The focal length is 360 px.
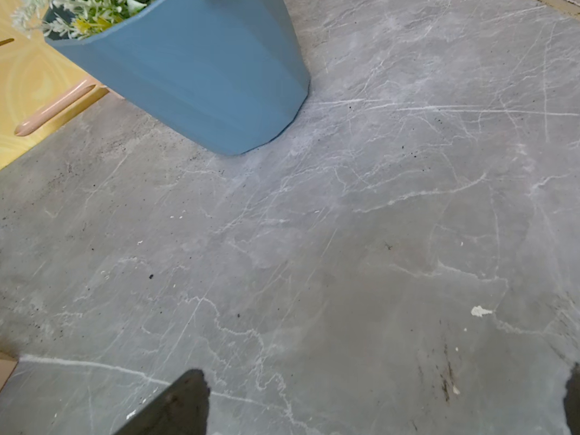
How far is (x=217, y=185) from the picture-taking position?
316 millimetres

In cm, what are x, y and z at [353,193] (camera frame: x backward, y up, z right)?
(-24.8, 1.5, 4.5)

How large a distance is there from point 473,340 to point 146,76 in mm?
227

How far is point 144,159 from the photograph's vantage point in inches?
15.02

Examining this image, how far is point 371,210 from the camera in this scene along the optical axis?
0.768 feet

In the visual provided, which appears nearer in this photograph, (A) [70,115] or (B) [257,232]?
(B) [257,232]

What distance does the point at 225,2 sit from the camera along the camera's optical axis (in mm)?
214

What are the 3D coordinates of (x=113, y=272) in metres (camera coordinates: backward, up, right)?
(-0.325, -0.037, -0.128)

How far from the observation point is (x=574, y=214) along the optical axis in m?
0.169

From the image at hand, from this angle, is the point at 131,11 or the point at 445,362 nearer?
the point at 445,362

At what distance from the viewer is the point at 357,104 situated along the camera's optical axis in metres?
0.282

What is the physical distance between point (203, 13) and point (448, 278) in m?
0.193

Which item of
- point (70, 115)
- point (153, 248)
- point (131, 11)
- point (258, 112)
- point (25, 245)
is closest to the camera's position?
point (131, 11)

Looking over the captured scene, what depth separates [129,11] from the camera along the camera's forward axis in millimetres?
211

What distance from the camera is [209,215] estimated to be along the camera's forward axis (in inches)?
12.02

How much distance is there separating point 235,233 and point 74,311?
136 millimetres

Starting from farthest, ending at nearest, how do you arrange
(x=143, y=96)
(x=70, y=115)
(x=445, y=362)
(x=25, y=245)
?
(x=70, y=115) → (x=25, y=245) → (x=143, y=96) → (x=445, y=362)

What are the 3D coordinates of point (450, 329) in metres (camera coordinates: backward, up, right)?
(-0.181, -0.054, 0.083)

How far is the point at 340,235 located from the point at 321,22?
0.227 m

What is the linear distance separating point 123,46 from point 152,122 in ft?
0.649

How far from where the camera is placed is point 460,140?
0.733 feet

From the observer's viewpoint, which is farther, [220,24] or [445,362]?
[220,24]

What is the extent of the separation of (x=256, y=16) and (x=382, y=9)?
0.504ft
